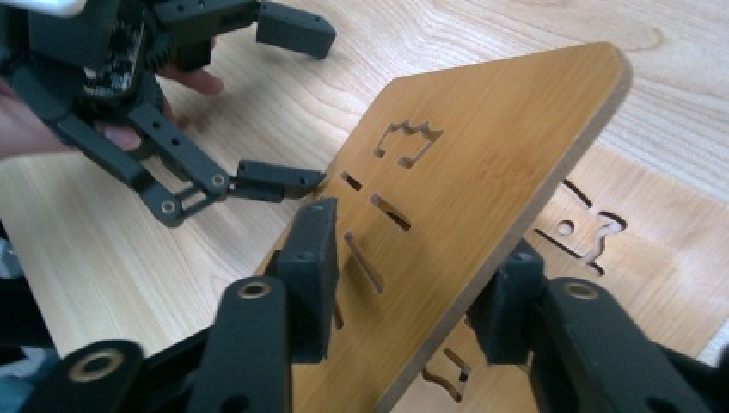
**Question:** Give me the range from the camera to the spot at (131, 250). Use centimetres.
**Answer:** Looks like 24.2 centimetres.

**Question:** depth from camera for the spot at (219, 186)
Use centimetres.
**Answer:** Estimated at 15.7 centimetres.

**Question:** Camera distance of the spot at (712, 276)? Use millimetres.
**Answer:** The depth is 125 millimetres.

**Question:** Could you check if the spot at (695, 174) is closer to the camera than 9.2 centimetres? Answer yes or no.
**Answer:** no

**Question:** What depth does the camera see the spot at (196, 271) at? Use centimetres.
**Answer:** It's 21.8 centimetres away.

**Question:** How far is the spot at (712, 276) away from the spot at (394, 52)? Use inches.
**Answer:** I get 6.4 inches.

